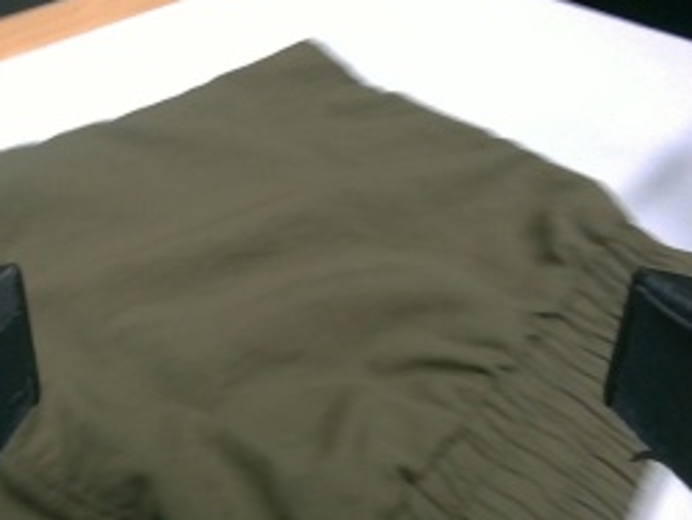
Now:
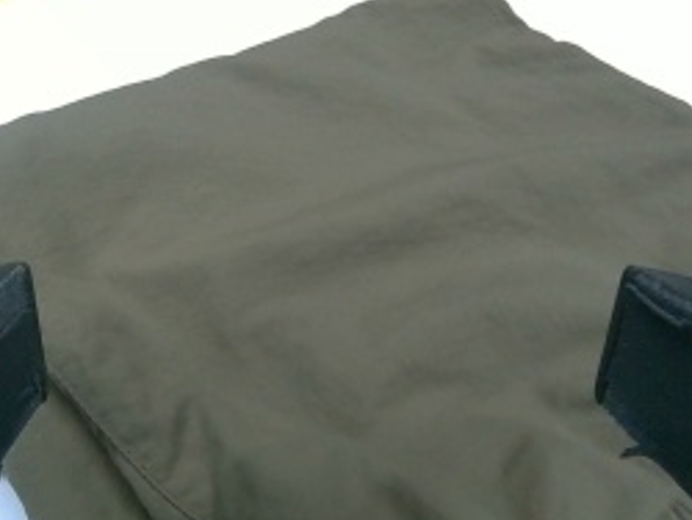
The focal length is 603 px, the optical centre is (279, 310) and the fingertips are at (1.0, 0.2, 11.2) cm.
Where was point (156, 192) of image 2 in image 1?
[34, 229]
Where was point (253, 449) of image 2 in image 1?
[104, 420]
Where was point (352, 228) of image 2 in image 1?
[206, 246]
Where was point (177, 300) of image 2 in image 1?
[51, 314]
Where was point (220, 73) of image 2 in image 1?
[99, 135]
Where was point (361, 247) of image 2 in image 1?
[212, 261]
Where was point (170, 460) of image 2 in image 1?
[27, 431]
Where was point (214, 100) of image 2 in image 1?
[91, 156]
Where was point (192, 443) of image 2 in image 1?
[48, 416]
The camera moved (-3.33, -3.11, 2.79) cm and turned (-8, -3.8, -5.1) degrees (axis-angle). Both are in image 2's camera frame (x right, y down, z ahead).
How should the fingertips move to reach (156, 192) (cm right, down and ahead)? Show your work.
In image 1: (34, 229)
Lens distortion: small
Without the rotation = (34, 229) rotated by (8, 3.8, 5.1) degrees = (85, 124)
Shift in x = 85 - 156 = -71 px
Pixels from centre = 85 - 279 = -194 px
Depth = (focal length * move right - pixels from centre * move ahead) / shift = (603 * (-3.33) - (-194) * 2.79) / (-71) = (-2007.99 - (-541.26)) / (-71) = -1466.73 / (-71) = 20.7 cm
Right of the camera = (x - centre x) * depth / focal length = (156 - 279) * 20.7 / 603 = -4.2 cm
Down from the camera = (y - centre y) * depth / focal length = (192 - 310) * 20.7 / 603 = -4.1 cm
From the fingertips = (right, down, depth) - fingertips = (-4.2, -4.1, 20.7) - (1.0, 0.2, 11.2) = (-5.2, -4.3, 9.5) cm
Between the fingers? no
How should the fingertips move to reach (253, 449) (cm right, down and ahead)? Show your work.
In image 1: (104, 420)
Lens distortion: small
Without the rotation = (104, 420) rotated by (8, 3.8, 5.1) degrees = (144, 320)
Shift in y = 320 - 449 = -129 px
Pixels from centre = 320 - 310 = 10 px
Depth = (focal length * move down - pixels from centre * move ahead) / shift = (603 * (-3.11) - 10 * 2.79) / (-129) = (-1875.33 - 27.9) / (-129) = -1903.23 / (-129) = 14.8 cm
Right of the camera = (x - centre x) * depth / focal length = (253 - 279) * 14.8 / 603 = -0.6 cm
Down from the camera = (y - centre y) * depth / focal length = (449 - 310) * 14.8 / 603 = 3.4 cm
From the fingertips = (right, down, depth) - fingertips = (-0.6, 3.4, 14.8) - (1.0, 0.2, 11.2) = (-1.6, 3.2, 3.6) cm
Between the fingers? no
